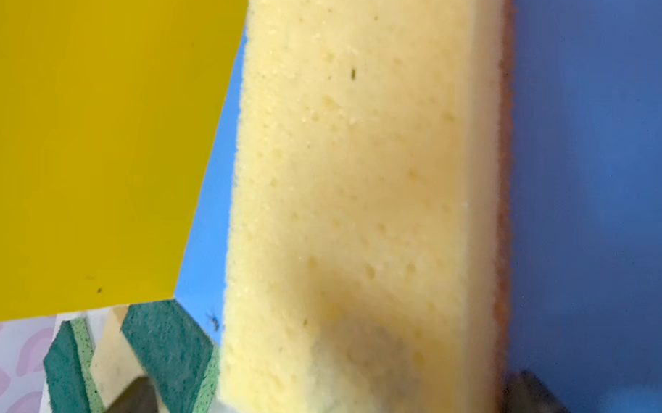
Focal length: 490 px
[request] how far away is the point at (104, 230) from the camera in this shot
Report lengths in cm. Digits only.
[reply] 16.0
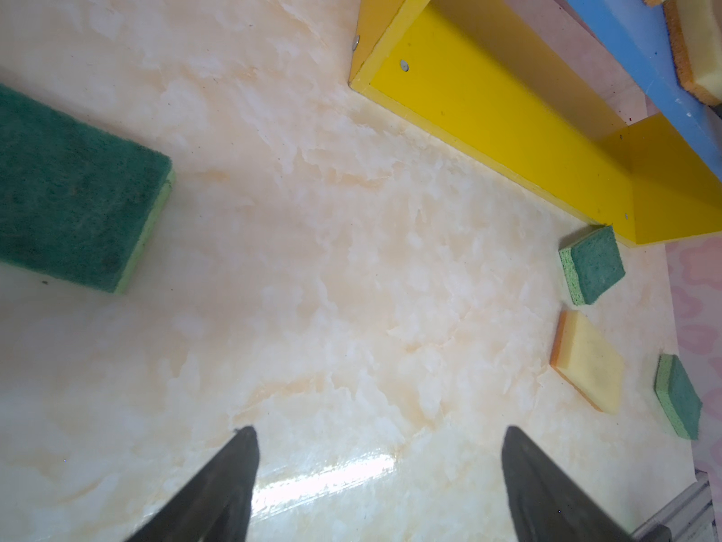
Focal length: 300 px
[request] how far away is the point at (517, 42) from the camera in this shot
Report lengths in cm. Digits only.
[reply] 35.5
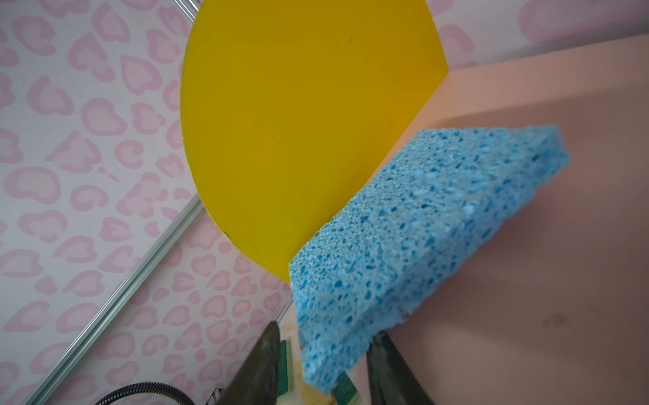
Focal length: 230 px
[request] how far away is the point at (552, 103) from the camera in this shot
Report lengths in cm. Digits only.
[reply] 11.6
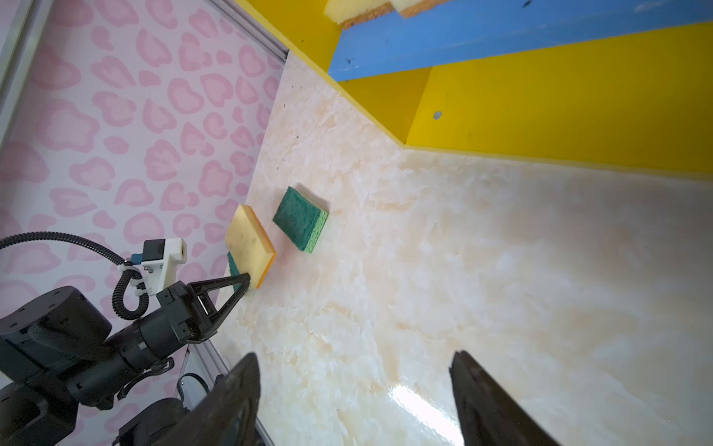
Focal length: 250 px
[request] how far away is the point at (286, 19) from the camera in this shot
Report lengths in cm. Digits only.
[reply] 18.6
